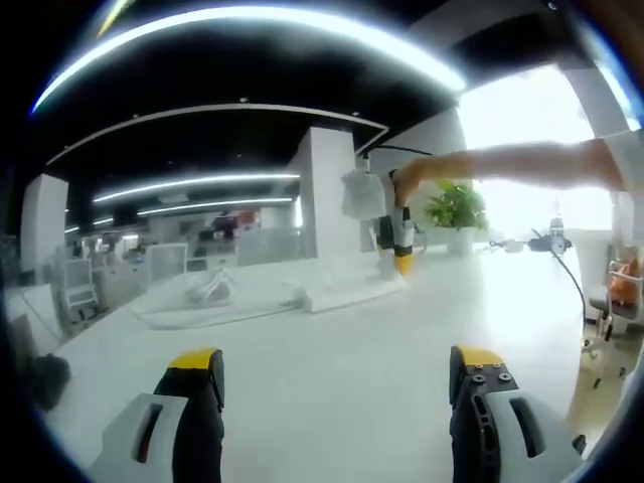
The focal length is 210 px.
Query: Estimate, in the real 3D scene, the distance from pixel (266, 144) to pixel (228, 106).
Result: 1.36 m
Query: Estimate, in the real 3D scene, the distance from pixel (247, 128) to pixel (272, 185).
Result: 1.79 m
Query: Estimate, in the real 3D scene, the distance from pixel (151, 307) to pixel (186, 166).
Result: 4.41 m
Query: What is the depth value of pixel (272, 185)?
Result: 4.45 m
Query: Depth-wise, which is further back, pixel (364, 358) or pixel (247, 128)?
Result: pixel (247, 128)
